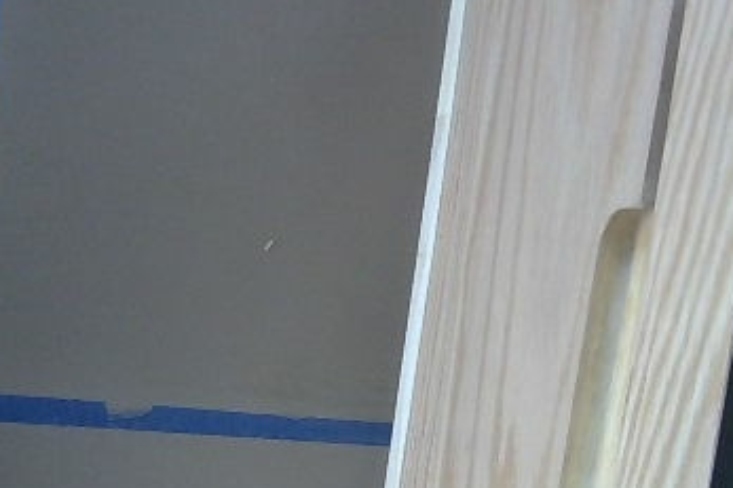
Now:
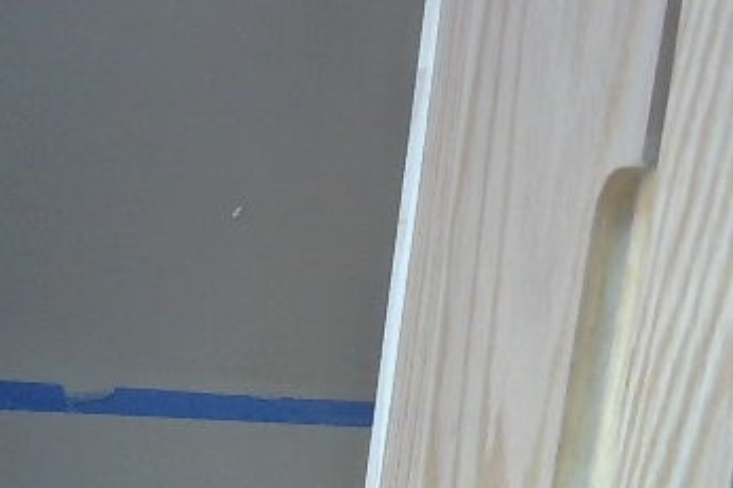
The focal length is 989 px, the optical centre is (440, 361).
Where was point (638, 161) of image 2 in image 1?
[638, 203]
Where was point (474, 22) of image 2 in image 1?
[489, 74]
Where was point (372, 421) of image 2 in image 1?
[391, 439]
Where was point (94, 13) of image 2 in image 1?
[142, 63]
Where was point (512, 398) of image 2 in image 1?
[523, 415]
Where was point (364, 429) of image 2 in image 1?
[383, 448]
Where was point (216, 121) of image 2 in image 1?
[251, 161]
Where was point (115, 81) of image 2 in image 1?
[160, 124]
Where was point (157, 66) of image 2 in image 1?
[198, 111]
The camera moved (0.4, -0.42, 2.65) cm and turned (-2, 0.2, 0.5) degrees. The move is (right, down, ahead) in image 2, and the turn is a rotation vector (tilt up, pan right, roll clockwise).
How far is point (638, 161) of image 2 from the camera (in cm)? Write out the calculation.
In image 1: (638, 203)
Lens distortion: small
Corrected for the turn = (638, 203) rotated by (2, -0.2, -0.5) degrees = (634, 166)
Parallax in y = 166 - 161 = 5 px, too small to triangulate
Depth ≈ 21.7 cm
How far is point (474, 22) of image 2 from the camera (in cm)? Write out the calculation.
In image 1: (489, 74)
Lens distortion: small
Corrected for the turn = (489, 74) rotated by (2, -0.2, -0.5) degrees = (483, 36)
Parallax in y = 36 - 22 = 14 px
Pixels from centre = 36 - 361 = -325 px
Depth = (focal length · move down - pixels from centre · move ahead) / parallax = (989 · (-0.42) - (-325) · 2.65) / 14 = (-415.38 - (-861.25)) / 14 = 445.87 / 14 = 31.8 cm
